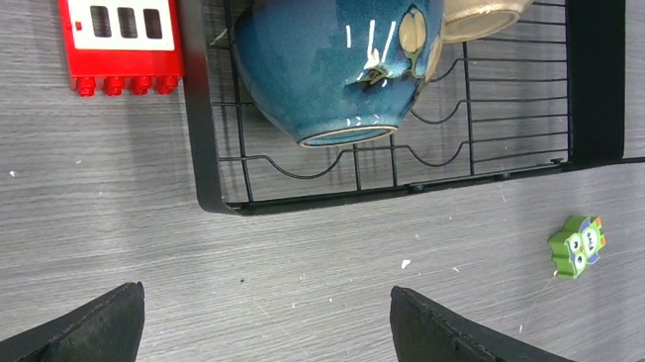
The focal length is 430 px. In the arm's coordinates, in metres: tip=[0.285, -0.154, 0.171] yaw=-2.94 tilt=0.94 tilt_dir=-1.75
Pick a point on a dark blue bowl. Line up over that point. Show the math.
Dark blue bowl: at (335, 56)
Going straight down, the gripper lands at: (165, 261)
Offset right in the picture ≈ 0.055 m
Offset up in the picture ≈ 0.104 m
Picture right, in the arm's axes = (cos(yaw), sin(yaw)) = (cos(-2.94), sin(-2.94)) = (-0.980, -0.200)
Picture up, in the arm's axes = (-sin(yaw), cos(yaw)) = (0.200, -0.980)
Move = offset right × picture right + offset up × picture up = 0.055 × (-0.980, -0.200) + 0.104 × (0.200, -0.980) = (-0.033, -0.113) m
New position = tip + move = (0.285, -0.154) + (-0.033, -0.113) = (0.252, -0.267) m
Distance to move = √((-0.033)² + (-0.113)²) = 0.118 m
Lined up already (within 0.02 m)? 0.118 ≥ 0.02, so no
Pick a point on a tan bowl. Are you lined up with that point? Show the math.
Tan bowl: at (469, 29)
Going straight down, the gripper lands at: (165, 261)
Offset right in the picture ≈ 0.204 m
Offset up in the picture ≈ 0.168 m
Picture right, in the arm's axes = (cos(yaw), sin(yaw)) = (cos(-2.94), sin(-2.94)) = (-0.980, -0.200)
Picture up, in the arm's axes = (-sin(yaw), cos(yaw)) = (0.200, -0.980)
Move = offset right × picture right + offset up × picture up = 0.204 × (-0.980, -0.200) + 0.168 × (0.200, -0.980) = (-0.166, -0.205) m
New position = tip + move = (0.285, -0.154) + (-0.166, -0.205) = (0.119, -0.359) m
Distance to move = √((-0.166)² + (-0.205)²) = 0.264 m
Lined up (within 0.02 m)? 0.264 ≥ 0.02, so no
